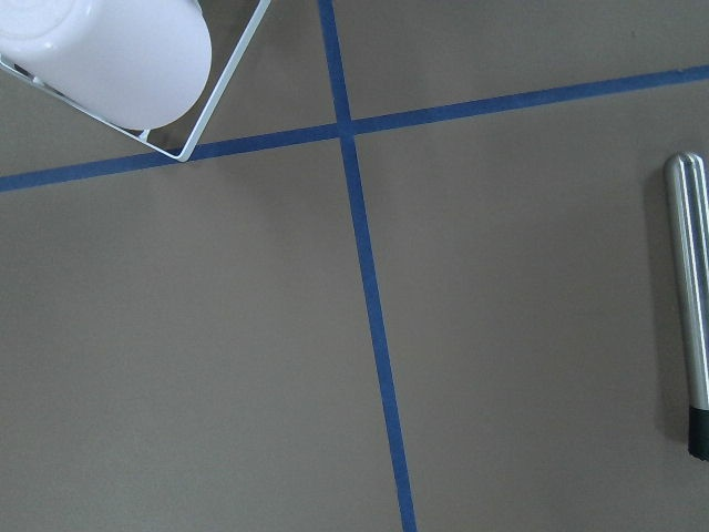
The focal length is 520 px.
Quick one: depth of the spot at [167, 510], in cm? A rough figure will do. Around 36 centimeters.
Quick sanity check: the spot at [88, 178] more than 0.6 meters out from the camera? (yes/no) no
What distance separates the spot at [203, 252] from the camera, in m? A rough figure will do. Roughly 0.35 meters from the viewpoint.
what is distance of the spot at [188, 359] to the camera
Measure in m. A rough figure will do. I'd estimate 0.35 meters.
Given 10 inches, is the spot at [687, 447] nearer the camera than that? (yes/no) no
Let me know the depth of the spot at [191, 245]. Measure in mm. The camera is 351 millimeters from the spot at [191, 245].
